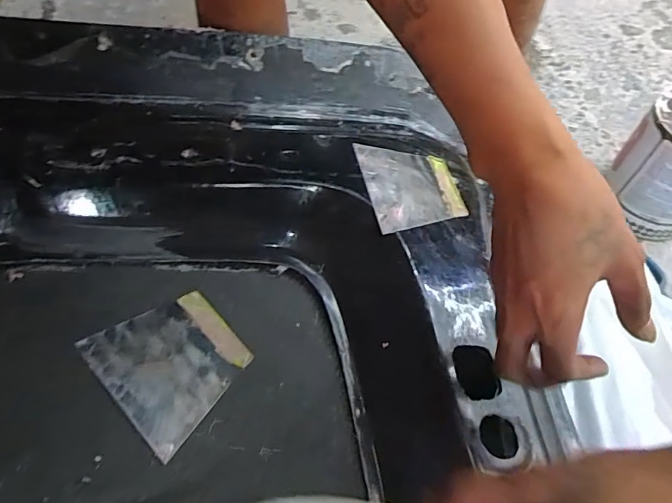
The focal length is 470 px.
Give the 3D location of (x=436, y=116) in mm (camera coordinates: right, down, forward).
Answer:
(124, -167, 575)

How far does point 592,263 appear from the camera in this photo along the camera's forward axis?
0.816 ft

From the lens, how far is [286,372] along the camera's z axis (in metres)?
0.396

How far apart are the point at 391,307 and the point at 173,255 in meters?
0.199

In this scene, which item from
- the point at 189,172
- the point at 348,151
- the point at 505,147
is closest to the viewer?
the point at 505,147

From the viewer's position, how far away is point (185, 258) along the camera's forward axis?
16.56 inches

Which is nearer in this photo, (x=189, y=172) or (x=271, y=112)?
(x=189, y=172)

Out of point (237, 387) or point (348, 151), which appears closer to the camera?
point (237, 387)

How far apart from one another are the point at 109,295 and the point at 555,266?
34.1cm

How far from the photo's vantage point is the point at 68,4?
1.109m

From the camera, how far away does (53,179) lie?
37.5cm

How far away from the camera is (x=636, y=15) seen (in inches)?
45.62

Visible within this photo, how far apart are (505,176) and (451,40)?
0.262 ft

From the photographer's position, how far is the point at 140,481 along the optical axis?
1.096 ft

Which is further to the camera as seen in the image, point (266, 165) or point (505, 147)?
point (266, 165)

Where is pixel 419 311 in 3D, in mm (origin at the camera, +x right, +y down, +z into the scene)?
(71, 51, 397)

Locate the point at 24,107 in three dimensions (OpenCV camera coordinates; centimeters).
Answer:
(-27.3, -12.6, 40.9)

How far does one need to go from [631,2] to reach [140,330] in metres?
1.397

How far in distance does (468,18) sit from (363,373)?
277 millimetres

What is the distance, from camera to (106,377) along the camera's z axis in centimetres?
35.9

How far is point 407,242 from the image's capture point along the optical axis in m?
0.426

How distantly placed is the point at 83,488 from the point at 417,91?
51.3cm

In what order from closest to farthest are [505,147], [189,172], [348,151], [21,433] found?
[505,147]
[21,433]
[189,172]
[348,151]
